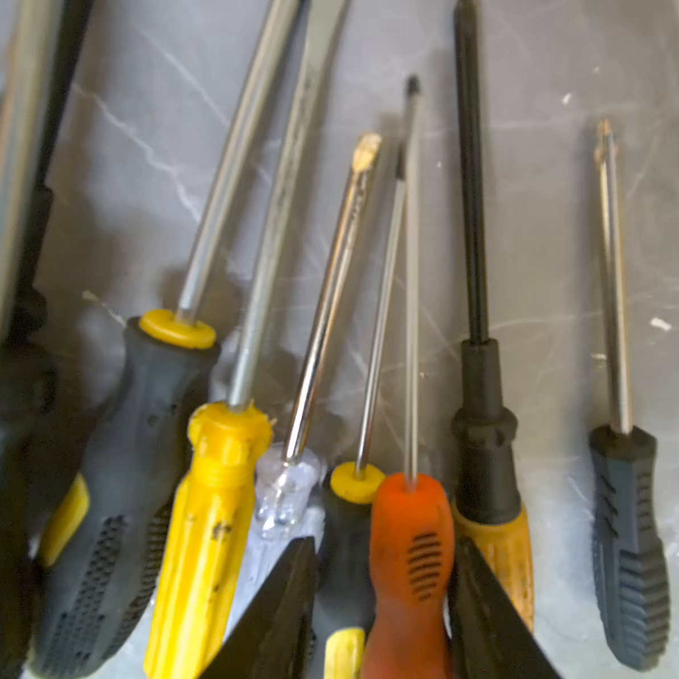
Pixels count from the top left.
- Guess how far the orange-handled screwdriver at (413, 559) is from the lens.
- About 80 mm.
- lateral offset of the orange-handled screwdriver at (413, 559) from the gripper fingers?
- Right 9 mm.
